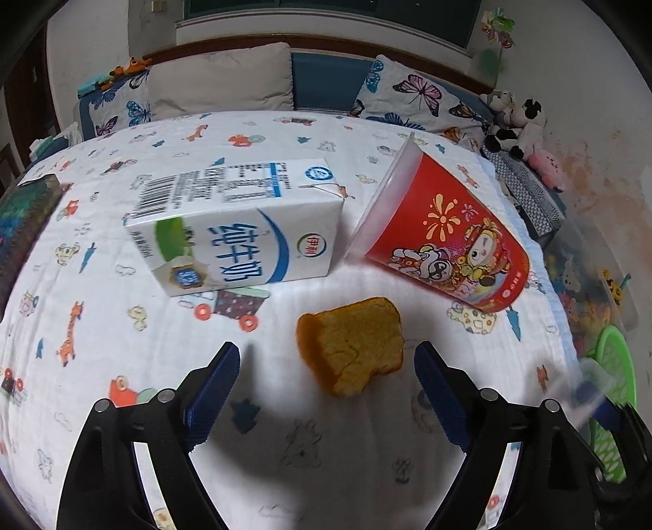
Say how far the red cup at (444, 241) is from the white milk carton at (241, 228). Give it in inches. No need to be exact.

Just about 4 in.

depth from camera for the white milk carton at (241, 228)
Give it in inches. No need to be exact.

It's about 4 in away.

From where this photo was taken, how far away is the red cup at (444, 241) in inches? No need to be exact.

Approximately 5 in.

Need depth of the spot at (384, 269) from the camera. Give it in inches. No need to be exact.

I'd say 7 in.

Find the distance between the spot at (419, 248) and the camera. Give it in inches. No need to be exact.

The depth is 5 in.

